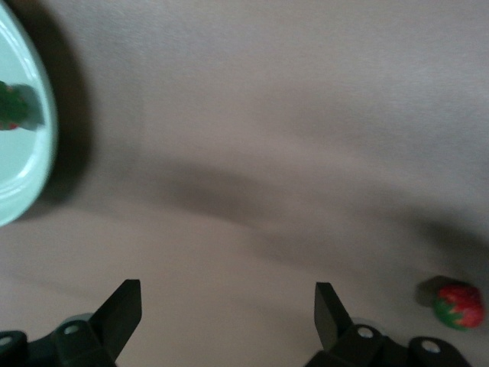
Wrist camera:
**Question:** Moving sideways, through which edge could the small red strawberry located at [459, 307] leave the frame only after the longer trip: left or right?
**Answer:** left

**Question:** Gust hitting the pale mint-green plate located at [27, 148] on its centre-facing side: would it move left or right in the photo?
**Answer:** left

